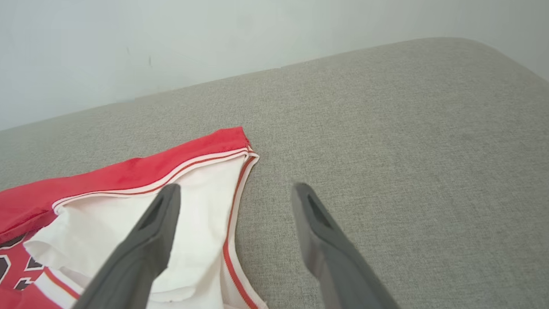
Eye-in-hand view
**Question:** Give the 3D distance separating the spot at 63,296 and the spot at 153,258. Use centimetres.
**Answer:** That's roughly 14.6 cm.

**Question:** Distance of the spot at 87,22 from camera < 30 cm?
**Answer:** Nope

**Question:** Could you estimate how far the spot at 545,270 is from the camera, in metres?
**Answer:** Depth: 0.155 m.

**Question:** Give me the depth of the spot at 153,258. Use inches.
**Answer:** Approximately 2.9 in.

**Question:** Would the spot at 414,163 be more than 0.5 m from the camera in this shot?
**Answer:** Nope

